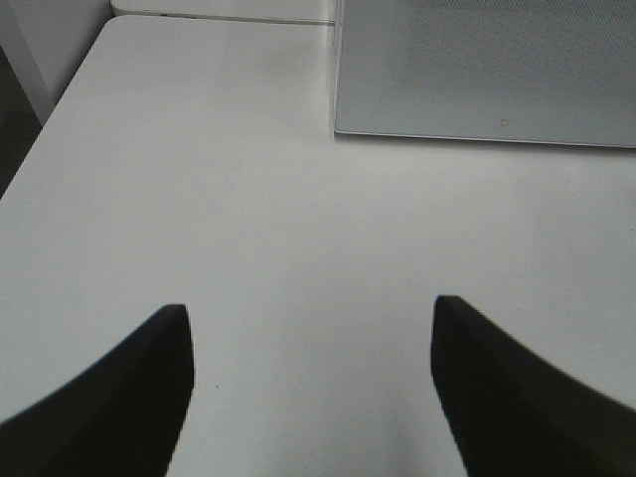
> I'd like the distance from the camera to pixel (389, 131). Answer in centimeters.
About 56 cm.
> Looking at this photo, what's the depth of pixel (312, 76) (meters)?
About 0.67 m from the camera.
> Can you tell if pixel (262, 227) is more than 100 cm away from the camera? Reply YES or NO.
NO
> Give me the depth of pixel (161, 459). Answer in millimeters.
It's roughly 100 mm from the lens.
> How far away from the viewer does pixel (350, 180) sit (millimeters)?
Pixel (350, 180) sits about 532 mm away.
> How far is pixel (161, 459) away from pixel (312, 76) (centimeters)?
About 62 cm apart.
